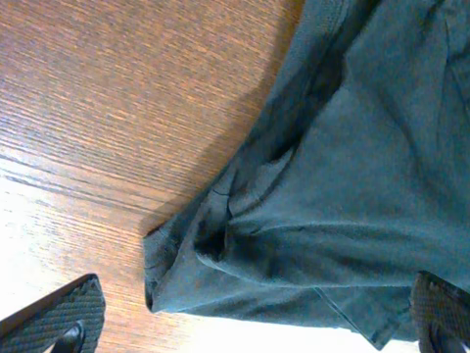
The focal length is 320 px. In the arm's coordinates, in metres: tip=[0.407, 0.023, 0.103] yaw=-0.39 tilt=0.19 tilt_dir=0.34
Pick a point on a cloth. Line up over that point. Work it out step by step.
Cloth: at (394, 176)
Going straight down, the gripper lands at: (234, 180)
Gap right in the image ~ 0.096 m
Gap up in the image ~ 0.001 m
Image right, in the arm's axes = (cos(yaw), sin(yaw)) = (cos(-0.39), sin(-0.39)) = (0.925, -0.380)
Image up, in the arm's axes = (-sin(yaw), cos(yaw)) = (0.380, 0.925)
Move = gap right * image right + gap up * image up = 0.096 * (0.925, -0.380) + 0.001 * (0.380, 0.925) = (0.089, -0.036) m
Goal = tip + move = (0.407, 0.023) + (0.089, -0.036) = (0.496, -0.013) m
Length of the move = sqrt(0.089**2 + (-0.036)**2) = 0.096 m
Lined up before the move (within 0.02 m)? 0.096 >= 0.02, so no
